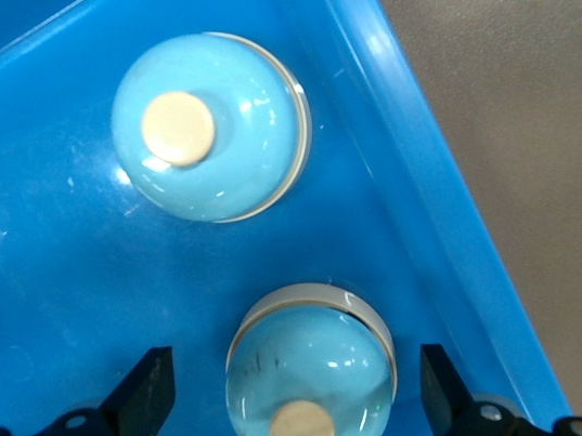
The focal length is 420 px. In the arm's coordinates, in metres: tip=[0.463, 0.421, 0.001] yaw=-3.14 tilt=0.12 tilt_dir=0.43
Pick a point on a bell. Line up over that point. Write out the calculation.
Bell: pixel (311, 367)
Where the gripper would land: (296, 353)
Error right in the image ≈ 0.010 m
Error up in the image ≈ 0.013 m (as if seen from straight overhead; perspective puts the point's pixel below the landing spot)
Image right, in the arm's axes = (cos(yaw), sin(yaw)) = (cos(-3.14), sin(-3.14)) = (-1.000, -0.002)
Image up, in the arm's axes = (-sin(yaw), cos(yaw)) = (0.002, -1.000)
Move = error right × image right + error up × image up = 0.010 × (-1.000, -0.002) + 0.013 × (0.002, -1.000) = (-0.010, -0.013) m
New position = tip + move = (0.463, 0.421) + (-0.010, -0.013) = (0.453, 0.408) m
Distance to move = √((-0.010)² + (-0.013)²) = 0.016 m
Already lined up (within 0.02 m)? 0.016 < 0.02, so yes
